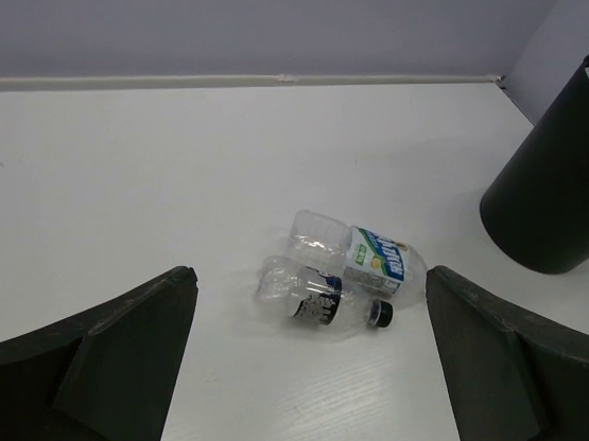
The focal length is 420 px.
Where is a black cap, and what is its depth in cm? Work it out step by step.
Position in the image: (382, 310)
Edge pixels: (379, 327), (383, 301)
Span in the image = √((383 − 379)² + (327 − 301)²) = 26 px
Actual span ≈ 2.9 cm
Distance = focal length × actual span ÷ span in the image = 420 × 2.9 ÷ 26 = 46.8 cm
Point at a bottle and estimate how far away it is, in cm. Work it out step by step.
Position in the image: (384, 266)
Edge pixels: (349, 281), (372, 232)
Span in the image = √((372 − 349)² + (281 − 232)²) = 54 px
Actual span ≈ 6.3 cm
Distance = focal length × actual span ÷ span in the image = 420 × 6.3 ÷ 54 = 49.0 cm
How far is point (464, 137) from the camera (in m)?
0.769
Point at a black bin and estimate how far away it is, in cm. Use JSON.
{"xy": [583, 179], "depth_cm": 48.8}
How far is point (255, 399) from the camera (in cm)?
40.3
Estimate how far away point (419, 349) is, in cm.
48.2
